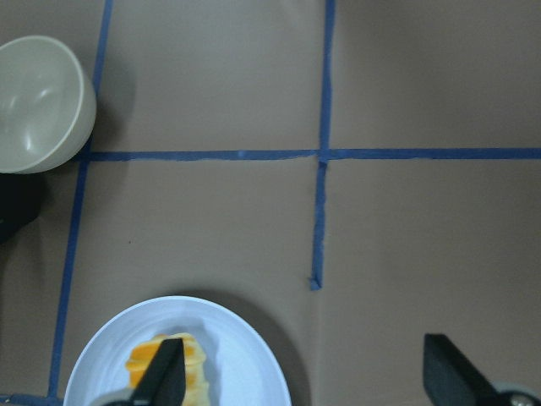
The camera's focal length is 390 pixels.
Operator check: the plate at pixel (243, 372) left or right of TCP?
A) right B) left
B
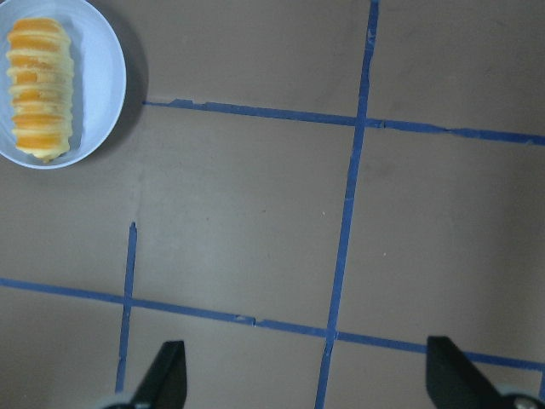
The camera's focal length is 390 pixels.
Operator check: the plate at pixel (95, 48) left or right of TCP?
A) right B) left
B
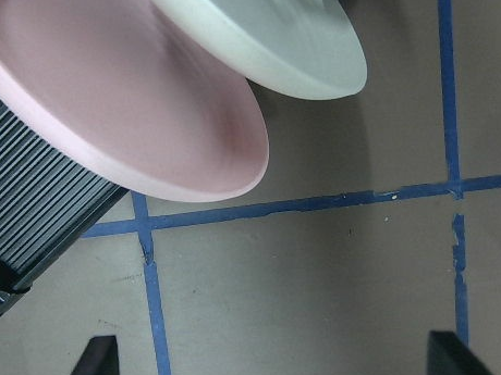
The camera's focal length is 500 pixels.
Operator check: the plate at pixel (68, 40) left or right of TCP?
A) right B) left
B
